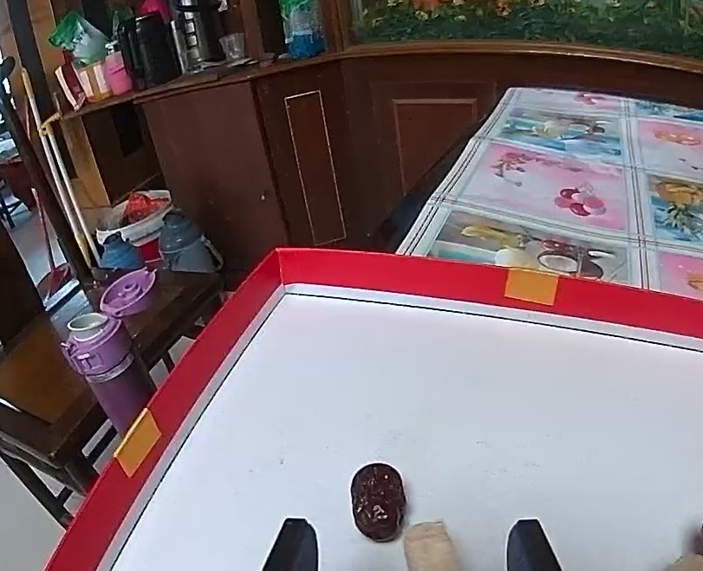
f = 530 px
Question: Can you see whether pixel (193, 35) or pixel (309, 382) is farther from the camera?
Answer: pixel (193, 35)

Question: Please tell me the depth of pixel (109, 357) as seen from the camera.
Answer: 18.3 inches

Question: Please verify whether the lens is less than 40 inches from pixel (628, 113).
Answer: yes

Question: Give me the direct distance from pixel (628, 113) to pixel (421, 157).
Answer: 37.2 inches

